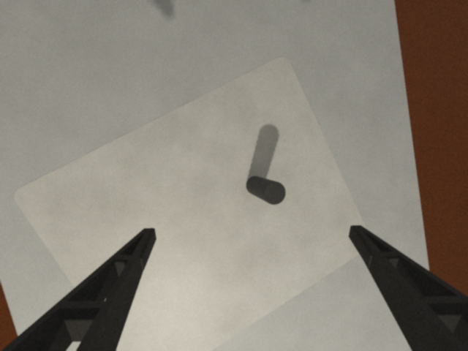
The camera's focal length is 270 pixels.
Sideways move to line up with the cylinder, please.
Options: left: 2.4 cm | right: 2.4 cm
right: 2.4 cm

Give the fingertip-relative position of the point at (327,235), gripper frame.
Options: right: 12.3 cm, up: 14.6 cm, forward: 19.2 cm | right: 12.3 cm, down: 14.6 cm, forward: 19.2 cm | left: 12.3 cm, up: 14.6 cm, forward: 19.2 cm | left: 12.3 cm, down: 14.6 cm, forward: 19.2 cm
right: 12.3 cm, down: 14.6 cm, forward: 19.2 cm

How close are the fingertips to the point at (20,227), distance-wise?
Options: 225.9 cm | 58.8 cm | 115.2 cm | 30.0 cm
30.0 cm

